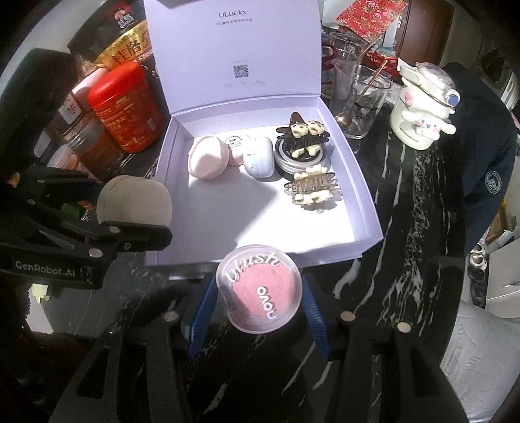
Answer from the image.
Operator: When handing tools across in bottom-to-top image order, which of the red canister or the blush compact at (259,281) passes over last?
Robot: the red canister
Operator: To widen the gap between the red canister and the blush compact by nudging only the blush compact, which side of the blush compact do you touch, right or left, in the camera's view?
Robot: left
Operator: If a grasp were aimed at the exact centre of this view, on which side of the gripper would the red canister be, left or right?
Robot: left
